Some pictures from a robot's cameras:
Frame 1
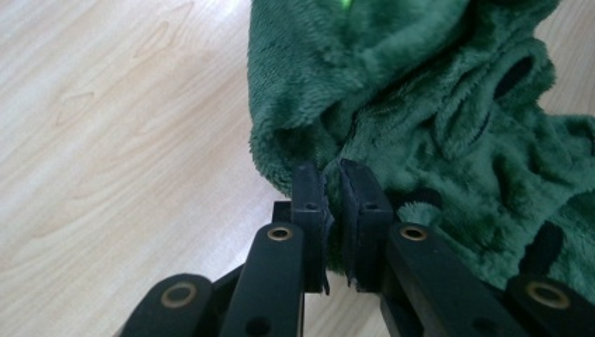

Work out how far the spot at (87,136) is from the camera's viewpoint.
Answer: 7.8 inches
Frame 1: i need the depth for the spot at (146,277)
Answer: 6.7 inches
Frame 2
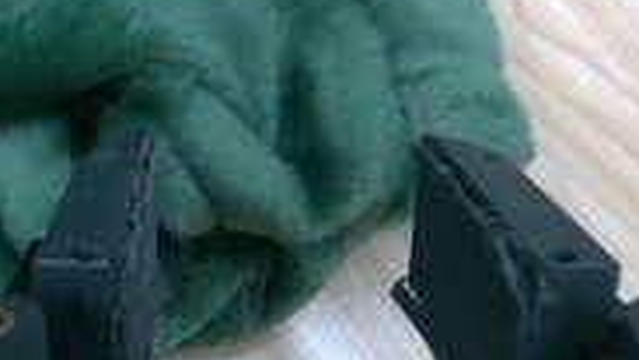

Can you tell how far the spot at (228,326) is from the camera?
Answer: 5.7 inches
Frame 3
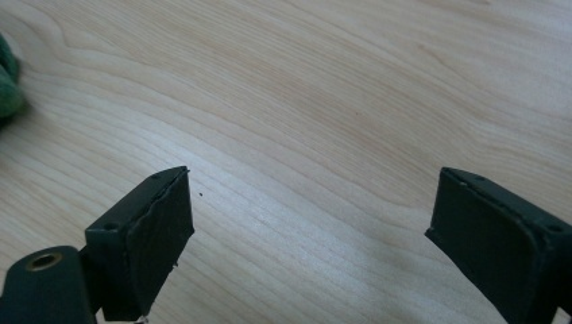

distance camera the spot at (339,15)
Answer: 7.3 inches
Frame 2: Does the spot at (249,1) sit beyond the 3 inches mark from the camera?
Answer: Yes
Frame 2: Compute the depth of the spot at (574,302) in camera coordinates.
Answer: 3.0 inches
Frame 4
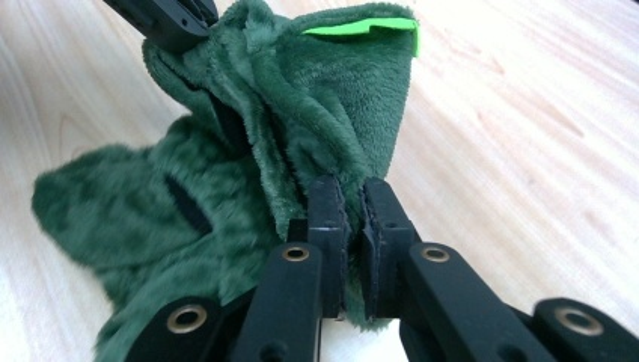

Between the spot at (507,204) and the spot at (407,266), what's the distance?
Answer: 6.4 inches
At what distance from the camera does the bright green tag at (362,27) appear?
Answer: 4.5 inches
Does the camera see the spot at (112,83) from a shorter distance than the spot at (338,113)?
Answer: No
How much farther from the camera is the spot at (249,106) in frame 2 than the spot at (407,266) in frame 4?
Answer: 2.1 inches
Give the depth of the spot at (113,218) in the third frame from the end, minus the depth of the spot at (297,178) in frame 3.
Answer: -2.4 inches
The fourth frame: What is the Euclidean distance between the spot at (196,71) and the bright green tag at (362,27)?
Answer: 2.8 inches
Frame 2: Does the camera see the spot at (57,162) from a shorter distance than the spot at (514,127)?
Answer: Yes
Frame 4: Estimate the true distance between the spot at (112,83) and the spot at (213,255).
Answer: 6.2 inches
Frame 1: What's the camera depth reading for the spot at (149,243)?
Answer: 6.9 inches
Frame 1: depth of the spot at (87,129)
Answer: 7.9 inches
